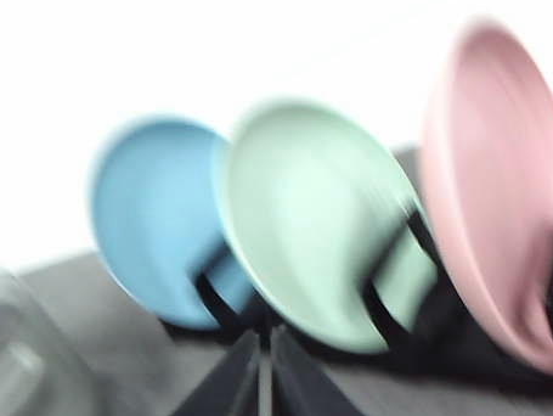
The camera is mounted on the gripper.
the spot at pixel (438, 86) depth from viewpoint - 280 mm
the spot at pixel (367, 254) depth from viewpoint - 446 mm
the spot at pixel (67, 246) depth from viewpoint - 873 mm
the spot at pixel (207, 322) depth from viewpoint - 485 mm
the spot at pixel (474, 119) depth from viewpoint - 357 mm
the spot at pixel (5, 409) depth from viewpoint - 323 mm
